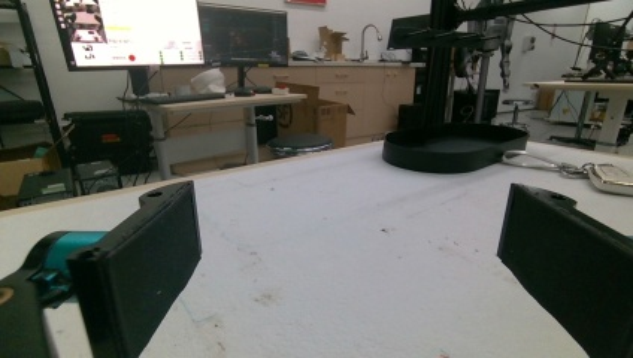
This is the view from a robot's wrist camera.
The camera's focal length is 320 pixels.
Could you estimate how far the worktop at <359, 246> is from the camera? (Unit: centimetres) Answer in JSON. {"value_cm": 27.2}
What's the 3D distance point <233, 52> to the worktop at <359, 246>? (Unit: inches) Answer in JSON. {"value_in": 63.8}
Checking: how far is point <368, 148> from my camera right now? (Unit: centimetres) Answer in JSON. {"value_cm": 62.5}
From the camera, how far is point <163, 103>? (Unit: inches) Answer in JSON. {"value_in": 52.0}
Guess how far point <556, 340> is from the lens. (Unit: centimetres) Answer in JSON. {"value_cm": 17.3}
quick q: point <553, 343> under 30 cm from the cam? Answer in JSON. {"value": true}
